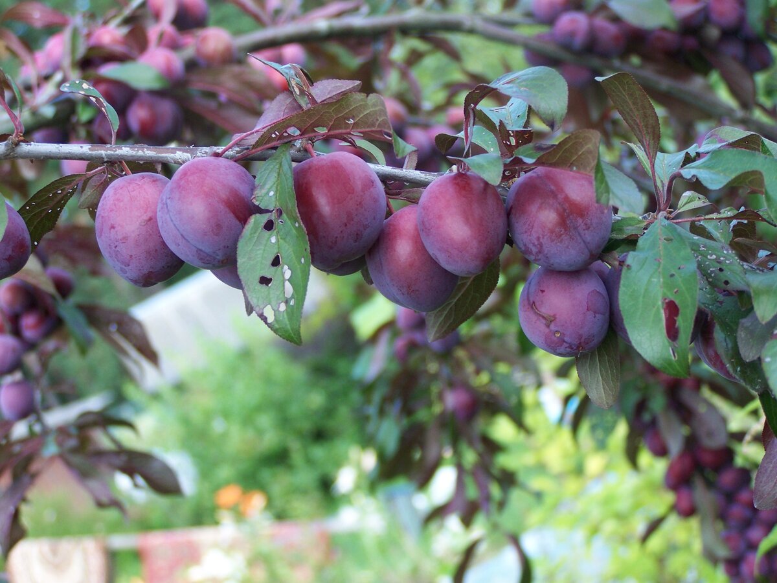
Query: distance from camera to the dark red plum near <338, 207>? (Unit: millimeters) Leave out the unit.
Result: 330
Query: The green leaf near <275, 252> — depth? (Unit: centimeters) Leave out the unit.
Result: 32.3
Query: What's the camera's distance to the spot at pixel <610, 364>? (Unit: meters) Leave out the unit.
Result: 0.346
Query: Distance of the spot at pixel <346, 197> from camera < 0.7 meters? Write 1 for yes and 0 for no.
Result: 1
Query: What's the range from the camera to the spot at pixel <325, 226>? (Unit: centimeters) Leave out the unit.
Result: 33.3
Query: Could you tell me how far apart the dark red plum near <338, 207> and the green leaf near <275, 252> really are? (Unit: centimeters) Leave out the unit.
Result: 2.5
